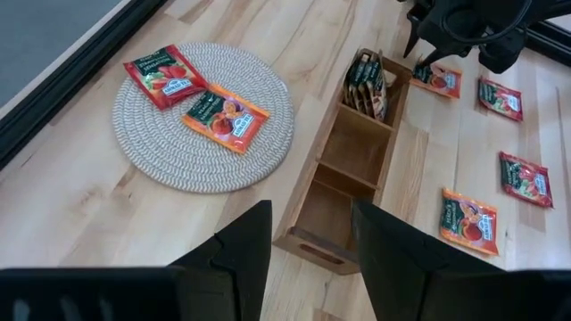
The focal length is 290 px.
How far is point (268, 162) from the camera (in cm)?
31.7
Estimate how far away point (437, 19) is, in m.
0.316
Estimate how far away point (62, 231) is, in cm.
25.4
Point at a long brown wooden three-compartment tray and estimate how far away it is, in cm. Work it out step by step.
Pixel: (324, 217)
Edge pixels: (315, 147), (386, 175)
Apparent size = √((386 − 315)² + (175 − 147)²) = 76 px
Physical size ≈ 7.8 cm
Distance = focal length × physical size / apparent size = 290 × 7.8 / 76 = 29.8 cm
